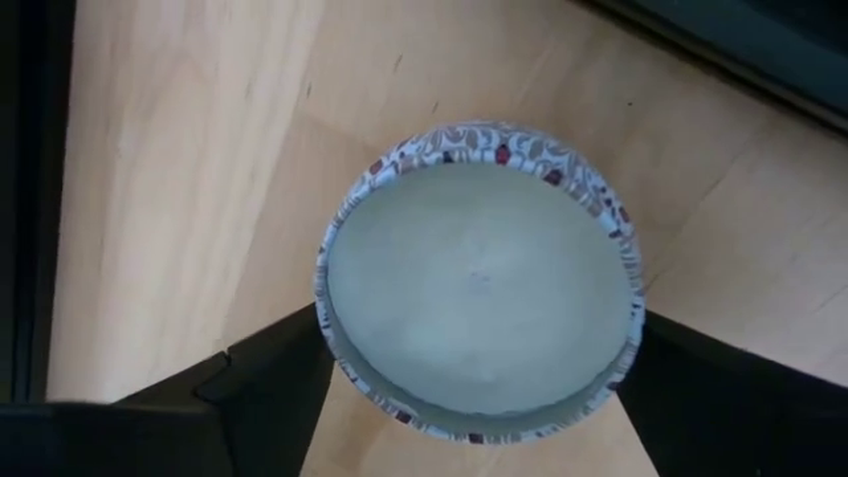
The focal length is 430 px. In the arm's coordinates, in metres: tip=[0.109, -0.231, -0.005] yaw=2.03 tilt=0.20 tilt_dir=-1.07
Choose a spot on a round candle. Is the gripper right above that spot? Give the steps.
Round candle: at (478, 284)
Where the gripper would land: (466, 313)
Error right in the image ~ 0.003 m
Error up in the image ~ 0.018 m
Image right, in the arm's axes = (cos(yaw), sin(yaw)) = (cos(2.03), sin(2.03)) = (-0.443, 0.896)
Image up, in the arm's axes = (-sin(yaw), cos(yaw)) = (-0.896, -0.443)
Move = error right * image right + error up * image up = 0.003 * (-0.443, 0.896) + 0.018 * (-0.896, -0.443) = (-0.017, -0.005) m
Target = tip + move = (0.109, -0.231) + (-0.017, -0.005) = (0.092, -0.236) m
Length of the move = sqrt((-0.017)**2 + (-0.005)**2) = 0.018 m
Lined up (within 0.02 m)? 0.018 < 0.02, so yes
